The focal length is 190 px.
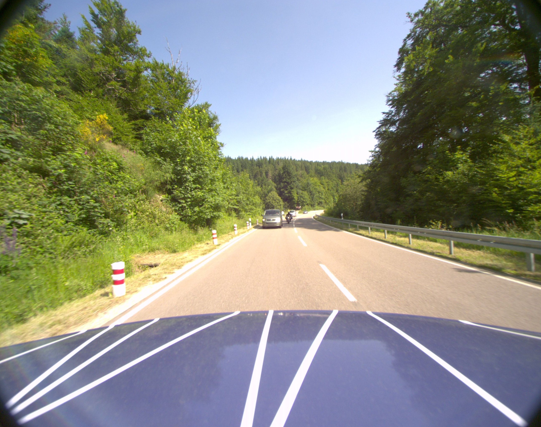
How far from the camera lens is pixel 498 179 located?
9.41m

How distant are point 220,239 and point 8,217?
799cm

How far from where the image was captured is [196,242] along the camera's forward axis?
11156 millimetres

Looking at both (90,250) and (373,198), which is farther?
(373,198)

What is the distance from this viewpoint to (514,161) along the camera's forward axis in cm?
877

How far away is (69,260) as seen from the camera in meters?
5.29

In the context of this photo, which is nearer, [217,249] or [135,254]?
[135,254]

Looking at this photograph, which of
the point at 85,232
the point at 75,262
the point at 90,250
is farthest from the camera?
the point at 85,232

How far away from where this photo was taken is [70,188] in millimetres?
6531

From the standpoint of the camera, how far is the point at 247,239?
12.4m

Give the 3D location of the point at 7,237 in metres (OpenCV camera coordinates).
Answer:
(-6.60, 0.61, 4.81)

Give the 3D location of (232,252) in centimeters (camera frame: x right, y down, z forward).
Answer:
(-167, 172, 834)

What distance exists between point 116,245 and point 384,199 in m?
27.3

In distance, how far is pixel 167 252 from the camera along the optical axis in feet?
28.5

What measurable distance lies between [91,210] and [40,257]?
133 inches

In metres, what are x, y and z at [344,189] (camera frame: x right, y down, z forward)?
(23.17, -7.54, 59.26)

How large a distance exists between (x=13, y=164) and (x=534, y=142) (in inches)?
786

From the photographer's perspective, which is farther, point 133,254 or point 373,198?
point 373,198

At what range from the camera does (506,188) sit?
339 inches

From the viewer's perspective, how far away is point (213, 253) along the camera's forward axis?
27.2 ft

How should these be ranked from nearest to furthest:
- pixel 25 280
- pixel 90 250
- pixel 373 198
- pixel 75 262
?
pixel 25 280 → pixel 75 262 → pixel 90 250 → pixel 373 198

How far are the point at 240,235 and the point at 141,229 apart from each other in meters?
6.72

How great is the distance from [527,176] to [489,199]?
1.57 m
